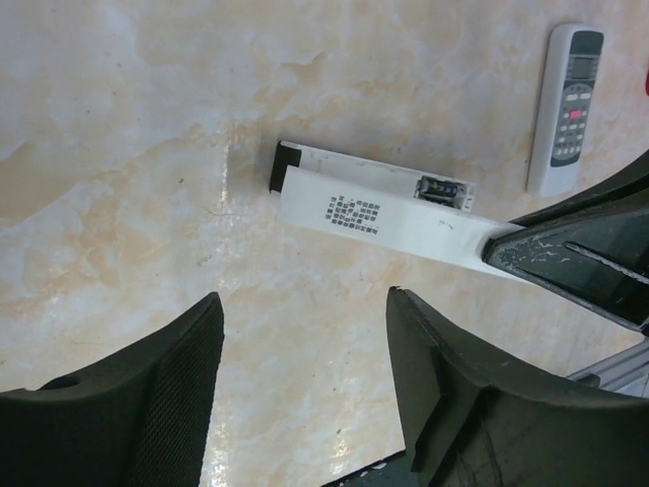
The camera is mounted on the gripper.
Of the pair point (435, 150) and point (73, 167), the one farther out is point (435, 150).
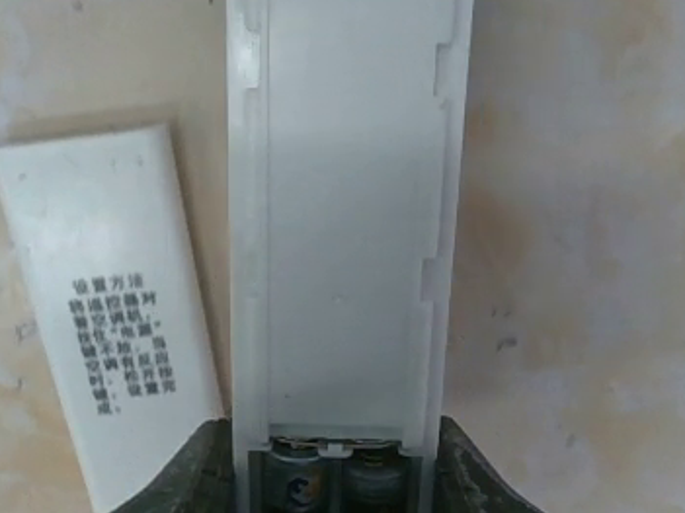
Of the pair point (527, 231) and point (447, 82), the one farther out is point (527, 231).
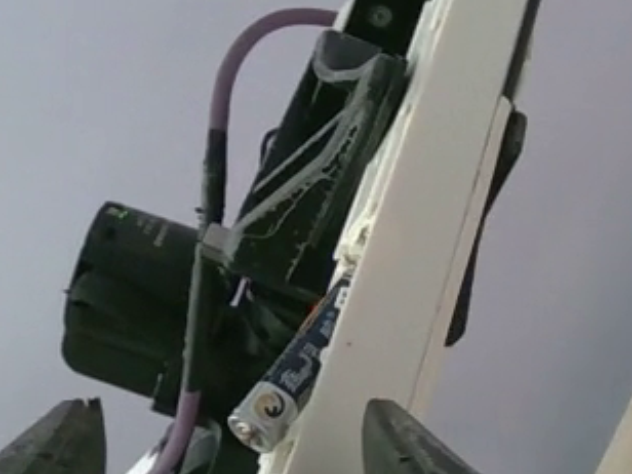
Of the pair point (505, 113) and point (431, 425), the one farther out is point (431, 425).
